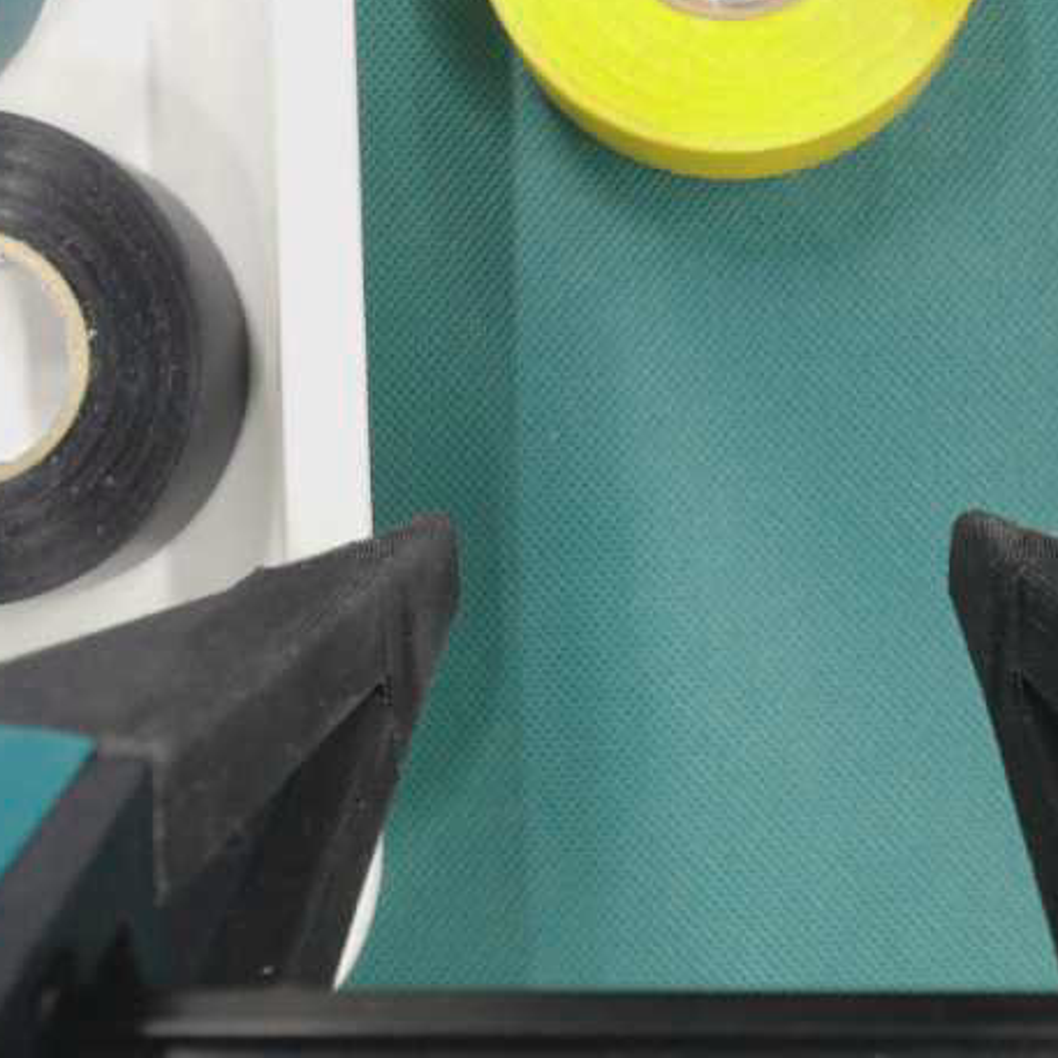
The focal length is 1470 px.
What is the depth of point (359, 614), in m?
0.136
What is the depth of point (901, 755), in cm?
22.1
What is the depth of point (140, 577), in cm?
22.2
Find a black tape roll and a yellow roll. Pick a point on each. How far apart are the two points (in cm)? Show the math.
Black tape roll: at (140, 457), depth ≈ 20.1 cm
Yellow roll: at (700, 84), depth ≈ 20.5 cm
Difference in the image plane ≈ 9.3 cm
Depth difference = 20.5 − 20.1 = 0.4 cm
Total distance = √(difference in the image plane² + depth difference²) = √(9.3² + 0.4²) = 9.3 cm
